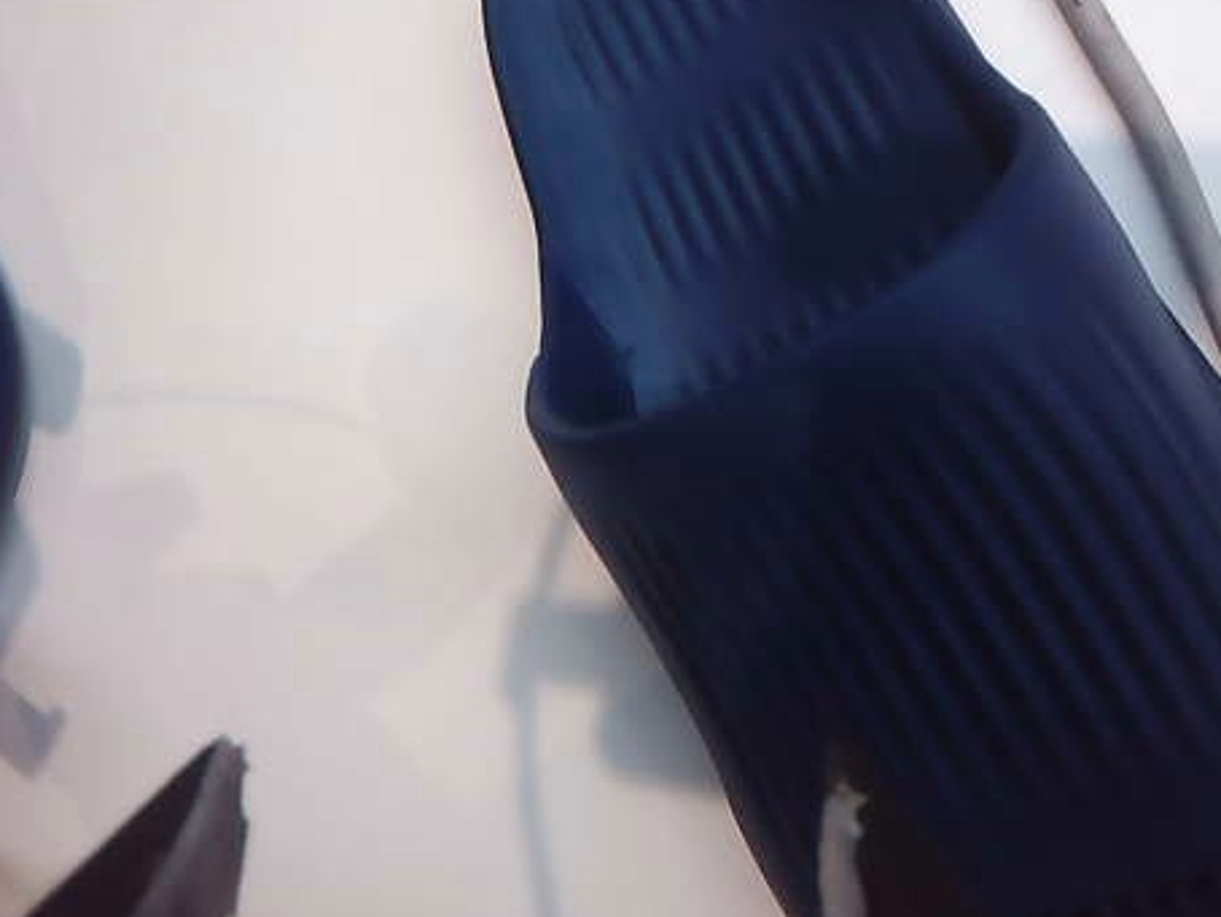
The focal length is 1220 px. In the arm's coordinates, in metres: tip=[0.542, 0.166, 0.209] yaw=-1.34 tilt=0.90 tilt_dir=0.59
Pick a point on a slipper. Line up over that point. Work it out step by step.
Slipper: at (964, 557)
Going straight down, the gripper lands at: (862, 700)
Gap right in the picture ≈ 0.017 m
Gap up in the picture ≈ 0.020 m
Picture right, in the arm's axes = (cos(yaw), sin(yaw)) = (cos(-1.34), sin(-1.34)) = (0.229, -0.973)
Picture up, in the arm's axes = (-sin(yaw), cos(yaw)) = (0.973, 0.229)
Move = gap right * picture right + gap up * picture up = 0.017 * (0.229, -0.973) + 0.020 * (0.973, 0.229) = (0.023, -0.012) m
Target = tip + move = (0.542, 0.166) + (0.023, -0.012) = (0.565, 0.154) m
Distance to move = sqrt(0.023^2 + (-0.012)^2) = 0.026 m
Already lined up (within 0.02 m)? 0.026 >= 0.02, so no
